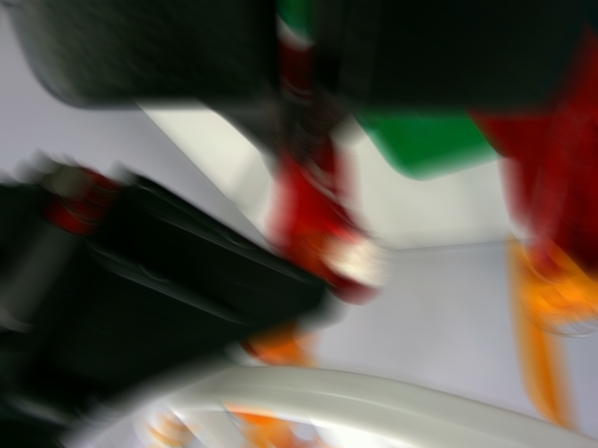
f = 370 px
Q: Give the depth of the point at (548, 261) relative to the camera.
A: Measured from the camera, the point at (548, 261) is 116 mm away.
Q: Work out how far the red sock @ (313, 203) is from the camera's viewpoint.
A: The estimated depth of the red sock @ (313, 203) from the camera is 121 mm.
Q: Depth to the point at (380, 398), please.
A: The point at (380, 398) lies at roughly 98 mm from the camera.
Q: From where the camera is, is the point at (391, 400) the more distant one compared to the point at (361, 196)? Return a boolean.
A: False
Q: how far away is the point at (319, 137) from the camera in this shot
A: As far as I can tell, the point at (319, 137) is 98 mm from the camera.
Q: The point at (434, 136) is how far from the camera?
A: From the lens, the point at (434, 136) is about 508 mm away.
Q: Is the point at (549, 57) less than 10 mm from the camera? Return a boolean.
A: False
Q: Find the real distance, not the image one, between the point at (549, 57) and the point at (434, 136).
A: As the crow flies, the point at (549, 57) to the point at (434, 136) is 518 mm.
